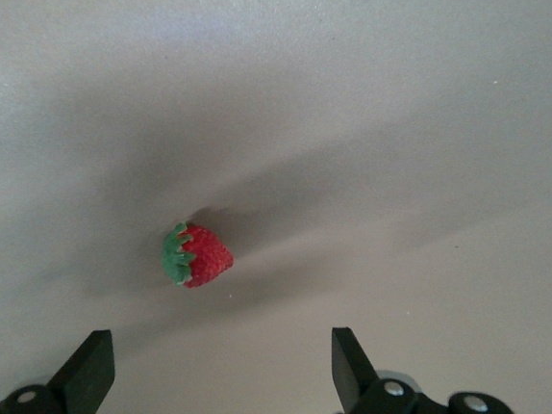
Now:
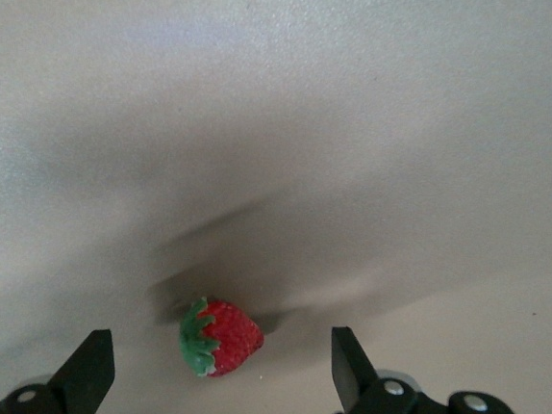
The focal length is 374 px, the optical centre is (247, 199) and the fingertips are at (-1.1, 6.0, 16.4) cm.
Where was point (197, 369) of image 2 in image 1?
[176, 278]
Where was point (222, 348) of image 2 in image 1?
[197, 260]
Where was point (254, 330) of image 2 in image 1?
[225, 251]
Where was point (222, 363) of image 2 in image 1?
[197, 273]
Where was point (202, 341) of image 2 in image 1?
[181, 254]
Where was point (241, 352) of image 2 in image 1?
[214, 266]
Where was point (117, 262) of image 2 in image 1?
[108, 199]
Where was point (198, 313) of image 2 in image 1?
[178, 234]
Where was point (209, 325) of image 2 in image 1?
[187, 242]
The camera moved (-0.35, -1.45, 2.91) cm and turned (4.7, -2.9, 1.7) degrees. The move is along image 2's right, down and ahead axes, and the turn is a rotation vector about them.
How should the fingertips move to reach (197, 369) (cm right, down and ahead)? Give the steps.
In image 1: (176, 278)
Lens distortion: small
Without the rotation = (176, 278) rotated by (-4.7, 2.9, -1.7) degrees = (197, 312)
Shift in y = 312 - 369 = -57 px
Pixels from centre = 312 - 199 = 113 px
Depth = (focal length * move down - pixels from centre * move ahead) / shift = (374 * (-1.45) - 113 * 2.91) / (-57) = (-542.3 - 328.83) / (-57) = -871.13 / (-57) = 15.3 cm
Right of the camera = (x - centre x) * depth / focal length = (197 - 247) * 15.3 / 374 = -2.0 cm
Down from the camera = (y - centre y) * depth / focal length = (369 - 199) * 15.3 / 374 = 7.0 cm
From the fingertips = (right, down, depth) - fingertips = (-2.0, 7.0, 15.3) - (-1.1, 6.0, 16.4) = (-0.9, 1.0, -1.1) cm
Is that point where the fingertips would close? yes
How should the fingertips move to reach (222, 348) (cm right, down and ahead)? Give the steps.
In image 1: (197, 260)
Lens distortion: small
Without the rotation = (197, 260) rotated by (-4.7, 2.9, -1.7) degrees = (218, 293)
Shift in y = 293 - 348 = -55 px
Pixels from centre = 293 - 199 = 94 px
Depth = (focal length * move down - pixels from centre * move ahead) / shift = (374 * (-1.45) - 94 * 2.91) / (-55) = (-542.3 - 273.54) / (-55) = -815.84 / (-55) = 14.8 cm
Right of the camera = (x - centre x) * depth / focal length = (222 - 247) * 14.8 / 374 = -1.0 cm
Down from the camera = (y - centre y) * depth / focal length = (348 - 199) * 14.8 / 374 = 5.9 cm
From the fingertips = (right, down, depth) - fingertips = (-1.0, 5.9, 14.8) - (-1.1, 6.0, 16.4) = (0.1, -0.1, -1.6) cm
Is that point where the fingertips would close? yes
